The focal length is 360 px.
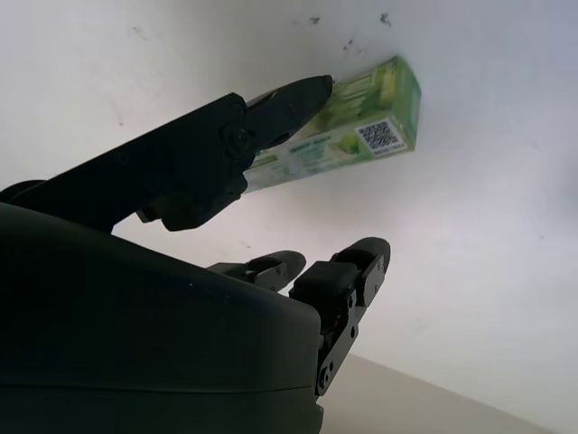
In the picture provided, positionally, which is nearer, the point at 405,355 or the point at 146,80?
the point at 146,80

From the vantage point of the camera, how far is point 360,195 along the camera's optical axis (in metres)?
0.235

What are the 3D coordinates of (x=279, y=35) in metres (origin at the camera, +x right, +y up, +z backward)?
(-0.008, 0.081, -0.158)

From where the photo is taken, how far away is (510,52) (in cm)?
13.4

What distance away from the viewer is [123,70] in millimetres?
216

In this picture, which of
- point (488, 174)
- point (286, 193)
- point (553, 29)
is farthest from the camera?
point (286, 193)

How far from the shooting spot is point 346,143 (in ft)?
0.466

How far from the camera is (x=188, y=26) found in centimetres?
17.2

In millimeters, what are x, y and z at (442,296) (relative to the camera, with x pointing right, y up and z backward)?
(129, -69, -314)

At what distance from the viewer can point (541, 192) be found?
0.605ft

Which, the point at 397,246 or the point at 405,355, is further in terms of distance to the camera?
the point at 405,355

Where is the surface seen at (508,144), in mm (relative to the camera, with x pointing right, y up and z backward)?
(101, 35, -167)

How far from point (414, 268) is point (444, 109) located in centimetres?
15.8

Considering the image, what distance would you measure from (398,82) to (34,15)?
22.2 cm

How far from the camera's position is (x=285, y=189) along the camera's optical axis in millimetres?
255

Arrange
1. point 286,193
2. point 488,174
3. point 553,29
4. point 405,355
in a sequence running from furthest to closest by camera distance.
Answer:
point 405,355 → point 286,193 → point 488,174 → point 553,29

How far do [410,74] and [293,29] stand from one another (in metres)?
0.054

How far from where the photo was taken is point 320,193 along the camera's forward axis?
0.807 ft

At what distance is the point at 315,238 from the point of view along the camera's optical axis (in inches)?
11.85

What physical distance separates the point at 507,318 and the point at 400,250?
13.0 centimetres

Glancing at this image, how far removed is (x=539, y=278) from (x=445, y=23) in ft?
0.656

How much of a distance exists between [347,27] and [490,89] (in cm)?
6.6

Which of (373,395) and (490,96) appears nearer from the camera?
(490,96)
